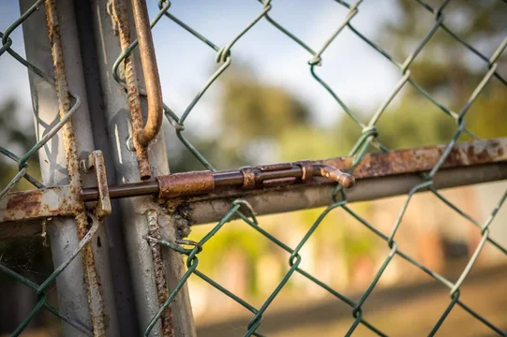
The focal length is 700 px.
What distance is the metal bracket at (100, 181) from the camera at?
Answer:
Approximately 45.3 centimeters
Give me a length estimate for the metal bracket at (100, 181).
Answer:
Approximately 4.3 centimeters
